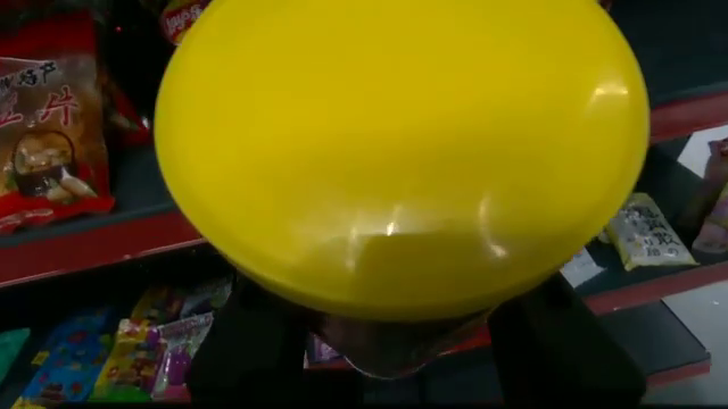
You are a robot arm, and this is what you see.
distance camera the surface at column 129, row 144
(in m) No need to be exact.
0.51 m

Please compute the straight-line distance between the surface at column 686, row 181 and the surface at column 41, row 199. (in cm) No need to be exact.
119 cm

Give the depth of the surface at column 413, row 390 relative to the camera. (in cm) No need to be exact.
97 cm

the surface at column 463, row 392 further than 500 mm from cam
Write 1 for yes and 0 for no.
1

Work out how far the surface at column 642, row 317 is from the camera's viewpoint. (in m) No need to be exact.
1.06 m

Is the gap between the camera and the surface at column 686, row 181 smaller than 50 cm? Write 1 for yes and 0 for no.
0

